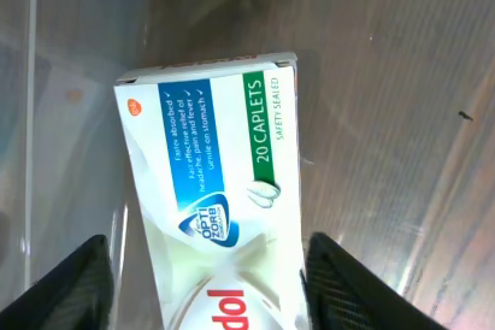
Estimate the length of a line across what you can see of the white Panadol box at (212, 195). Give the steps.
Physical span: about 4.8 cm
Edge pixels: (139, 199), (299, 191)
Span in the image = sqrt((299 - 139)^2 + (199 - 191)^2) = 160 px
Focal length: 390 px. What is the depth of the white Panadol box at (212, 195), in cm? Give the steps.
Distance = focal length * physical span / span in the image = 390 * 4.8 / 160 = 11.7 cm
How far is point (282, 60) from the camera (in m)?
0.104
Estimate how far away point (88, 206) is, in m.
0.161
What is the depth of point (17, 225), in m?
0.169
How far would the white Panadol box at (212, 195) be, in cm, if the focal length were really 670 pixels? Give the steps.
Distance = focal length * physical span / span in the image = 670 * 4.8 / 160 = 20.1 cm
